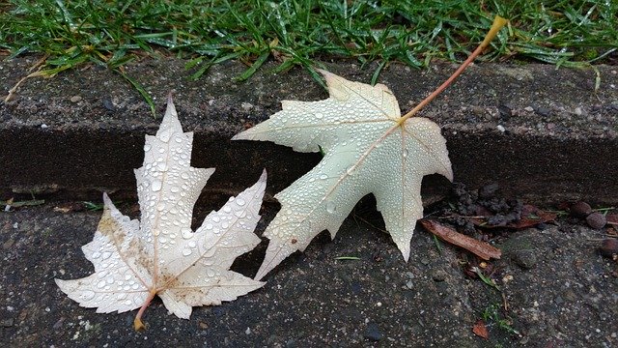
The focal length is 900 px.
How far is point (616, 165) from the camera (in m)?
0.434
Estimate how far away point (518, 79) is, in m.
0.437
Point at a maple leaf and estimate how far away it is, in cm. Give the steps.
Position in the image: (168, 237)
Edge pixels: (108, 312), (265, 171)
Span in pixels = √((265 - 108)² + (312 - 171)²) = 211 px
Real span ≈ 9.0 cm
Depth = focal length × real span / span in pixels = 900 × 9.0 / 211 = 38.4 cm
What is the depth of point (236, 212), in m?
0.387
